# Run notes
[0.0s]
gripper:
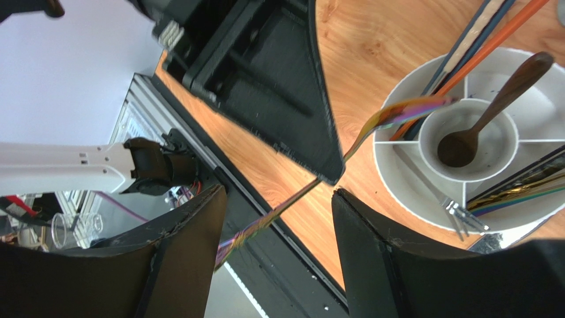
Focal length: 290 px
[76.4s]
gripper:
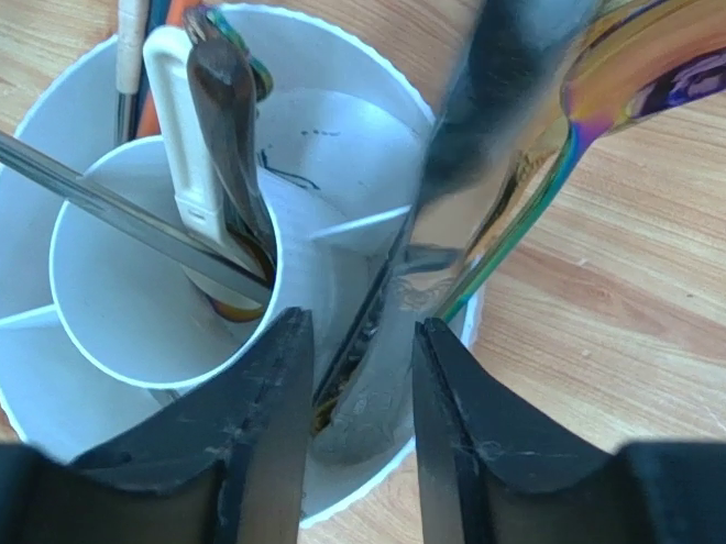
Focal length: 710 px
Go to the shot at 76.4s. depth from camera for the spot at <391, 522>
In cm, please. Somewhere near 27.6 centimeters.
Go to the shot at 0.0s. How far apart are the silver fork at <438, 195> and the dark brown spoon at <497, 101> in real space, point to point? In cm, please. That's roughly 10.0 centimeters.
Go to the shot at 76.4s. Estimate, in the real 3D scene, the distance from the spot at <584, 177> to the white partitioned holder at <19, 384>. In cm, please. Straight line: 20.6 centimeters.
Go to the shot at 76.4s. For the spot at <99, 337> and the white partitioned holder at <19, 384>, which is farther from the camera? The white partitioned holder at <19, 384> is the more distant one.
